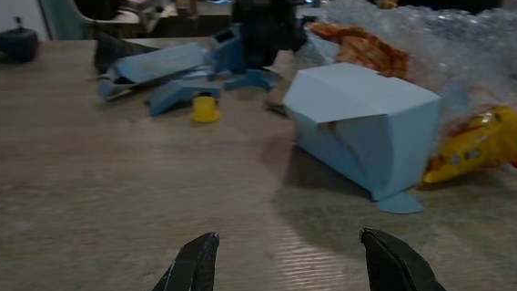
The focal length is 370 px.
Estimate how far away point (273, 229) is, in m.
0.22
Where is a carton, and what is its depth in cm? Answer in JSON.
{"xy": [363, 126], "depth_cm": 21.9}
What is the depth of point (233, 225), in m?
0.22
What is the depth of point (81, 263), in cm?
19.3
